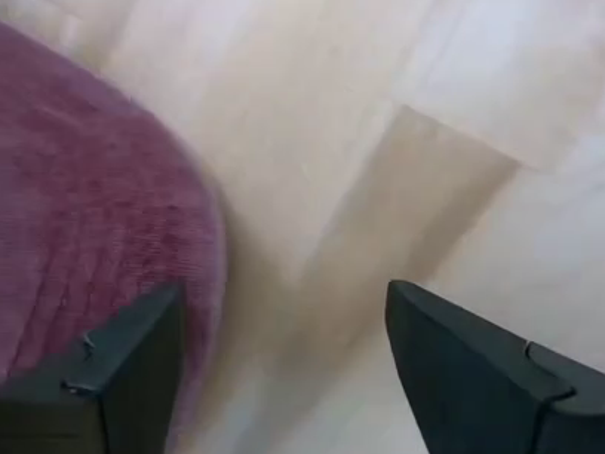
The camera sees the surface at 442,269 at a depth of 5.1 in.
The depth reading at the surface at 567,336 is 4.9 in.
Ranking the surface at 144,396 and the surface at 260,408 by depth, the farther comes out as the surface at 260,408.
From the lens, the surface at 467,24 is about 5.0 in away.
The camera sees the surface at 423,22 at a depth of 5.0 in.
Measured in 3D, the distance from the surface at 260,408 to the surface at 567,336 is 3.2 in.
